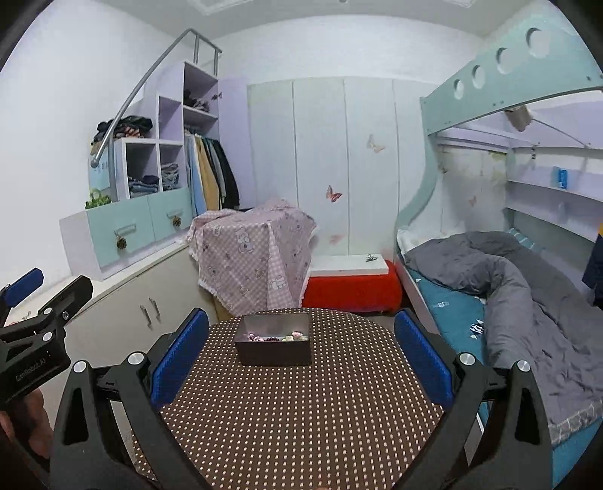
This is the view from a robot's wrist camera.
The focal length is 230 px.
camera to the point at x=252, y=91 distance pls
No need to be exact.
~155 cm

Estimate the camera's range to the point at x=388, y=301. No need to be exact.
~154 cm

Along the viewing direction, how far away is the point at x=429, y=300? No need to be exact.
~102 cm

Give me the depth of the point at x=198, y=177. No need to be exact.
~128 cm

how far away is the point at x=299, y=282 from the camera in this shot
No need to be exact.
~149 cm

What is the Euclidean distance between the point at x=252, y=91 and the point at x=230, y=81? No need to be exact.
~20 cm

